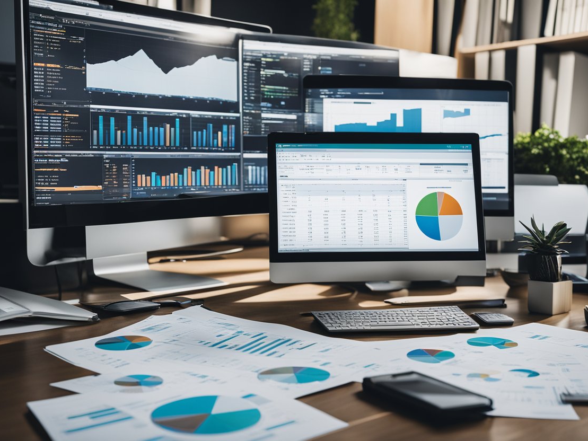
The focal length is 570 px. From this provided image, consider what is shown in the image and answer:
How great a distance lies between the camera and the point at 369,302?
45.6 inches

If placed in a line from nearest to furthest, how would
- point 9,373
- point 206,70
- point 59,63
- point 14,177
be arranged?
point 9,373, point 59,63, point 206,70, point 14,177

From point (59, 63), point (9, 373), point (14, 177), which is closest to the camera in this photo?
point (9, 373)

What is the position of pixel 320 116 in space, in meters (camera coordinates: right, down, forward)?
(0.06, -0.25, 1.34)

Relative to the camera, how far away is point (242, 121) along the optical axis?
1363mm

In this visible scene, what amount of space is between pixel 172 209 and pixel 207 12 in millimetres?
1182

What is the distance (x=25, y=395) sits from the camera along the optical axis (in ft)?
2.12

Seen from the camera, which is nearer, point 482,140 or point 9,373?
point 9,373

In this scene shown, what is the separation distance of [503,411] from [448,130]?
2.81 ft

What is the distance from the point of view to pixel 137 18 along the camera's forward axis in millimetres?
1182

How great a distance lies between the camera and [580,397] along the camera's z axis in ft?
2.08

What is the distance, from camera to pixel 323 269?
1.13 metres

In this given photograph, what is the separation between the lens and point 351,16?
8.35ft

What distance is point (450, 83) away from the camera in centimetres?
133

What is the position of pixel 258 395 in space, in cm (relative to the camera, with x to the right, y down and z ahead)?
(-4, 20, 63)

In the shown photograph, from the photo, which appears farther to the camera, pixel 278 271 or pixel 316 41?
pixel 316 41

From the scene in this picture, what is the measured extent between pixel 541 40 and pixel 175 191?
149 cm

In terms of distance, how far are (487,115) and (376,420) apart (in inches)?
37.4

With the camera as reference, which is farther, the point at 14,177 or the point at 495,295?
the point at 14,177

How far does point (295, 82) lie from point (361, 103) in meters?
0.20

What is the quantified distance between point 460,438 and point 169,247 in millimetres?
861

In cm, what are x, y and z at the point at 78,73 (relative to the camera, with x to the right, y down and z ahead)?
(-42, -29, 110)

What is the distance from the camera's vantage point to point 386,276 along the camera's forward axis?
1.15m
